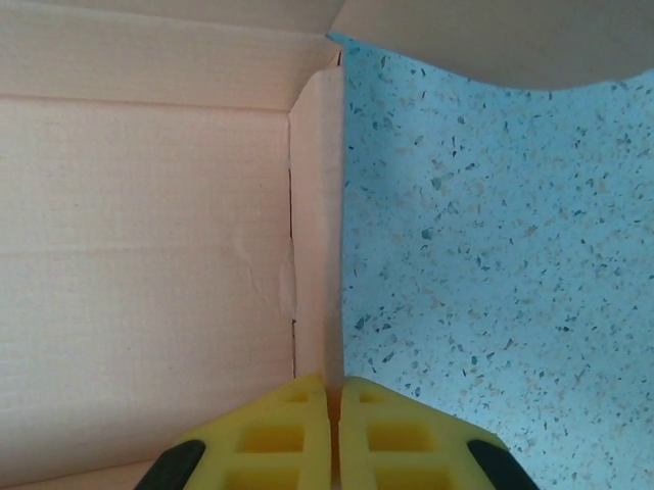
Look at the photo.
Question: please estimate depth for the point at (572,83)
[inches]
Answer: 5.6 inches.

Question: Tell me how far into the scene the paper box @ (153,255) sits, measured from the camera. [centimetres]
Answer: 11.0 centimetres.

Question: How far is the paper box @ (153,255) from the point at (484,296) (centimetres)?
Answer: 11.1 centimetres.

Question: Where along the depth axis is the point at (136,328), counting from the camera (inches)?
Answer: 4.3 inches.

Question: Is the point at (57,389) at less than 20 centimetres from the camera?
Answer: Yes.

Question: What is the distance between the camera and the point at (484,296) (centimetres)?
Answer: 14.4 centimetres.

